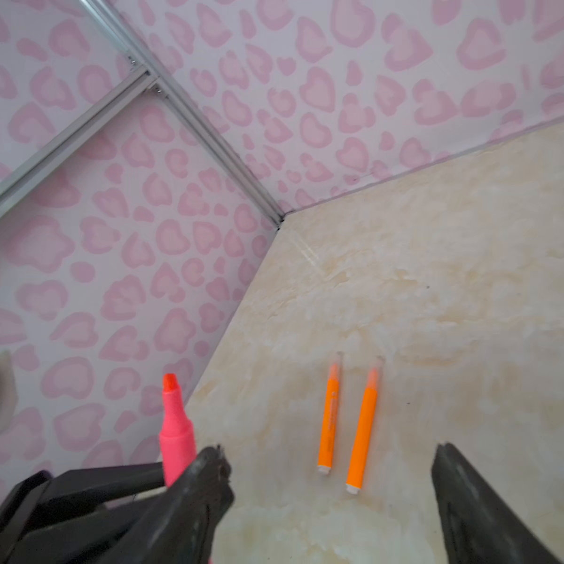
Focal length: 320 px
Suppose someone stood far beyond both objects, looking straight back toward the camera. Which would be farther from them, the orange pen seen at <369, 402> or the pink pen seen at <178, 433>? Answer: the pink pen
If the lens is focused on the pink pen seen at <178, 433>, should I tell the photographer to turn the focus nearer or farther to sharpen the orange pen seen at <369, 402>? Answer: farther
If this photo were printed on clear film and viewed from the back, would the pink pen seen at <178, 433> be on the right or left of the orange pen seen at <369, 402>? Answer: right
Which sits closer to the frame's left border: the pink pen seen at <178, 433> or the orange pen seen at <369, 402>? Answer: the pink pen
